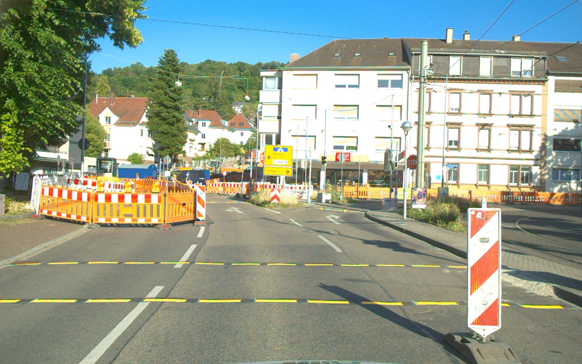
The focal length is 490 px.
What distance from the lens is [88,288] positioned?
6758 millimetres

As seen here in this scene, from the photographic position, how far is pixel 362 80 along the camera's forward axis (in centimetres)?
4866

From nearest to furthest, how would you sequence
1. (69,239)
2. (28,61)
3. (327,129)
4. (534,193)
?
(69,239) < (28,61) < (534,193) < (327,129)

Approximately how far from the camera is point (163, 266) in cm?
853

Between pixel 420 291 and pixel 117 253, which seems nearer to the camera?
pixel 420 291

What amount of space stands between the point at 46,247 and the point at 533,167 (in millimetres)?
46730

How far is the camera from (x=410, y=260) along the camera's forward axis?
377 inches

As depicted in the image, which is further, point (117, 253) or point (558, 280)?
point (117, 253)

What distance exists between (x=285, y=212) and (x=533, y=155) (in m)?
34.4

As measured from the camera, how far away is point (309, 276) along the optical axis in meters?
7.81

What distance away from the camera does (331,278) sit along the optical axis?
303 inches

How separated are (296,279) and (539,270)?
14.0 ft

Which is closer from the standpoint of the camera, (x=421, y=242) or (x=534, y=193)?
(x=421, y=242)

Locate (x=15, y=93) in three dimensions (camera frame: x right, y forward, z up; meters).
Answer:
(-9.37, 16.39, 2.72)

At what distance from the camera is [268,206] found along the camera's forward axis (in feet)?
86.4

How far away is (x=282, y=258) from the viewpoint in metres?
9.59

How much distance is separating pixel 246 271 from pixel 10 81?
39.6 feet

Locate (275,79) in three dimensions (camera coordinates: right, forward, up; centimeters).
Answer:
(-205, 5093, 986)

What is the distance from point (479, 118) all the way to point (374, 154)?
10.7m

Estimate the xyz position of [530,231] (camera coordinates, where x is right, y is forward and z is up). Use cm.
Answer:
(851, 1778, -182)

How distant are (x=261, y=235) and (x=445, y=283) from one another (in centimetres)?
673

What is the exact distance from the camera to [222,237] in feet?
42.0

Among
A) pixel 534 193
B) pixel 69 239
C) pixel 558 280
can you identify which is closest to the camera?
pixel 558 280
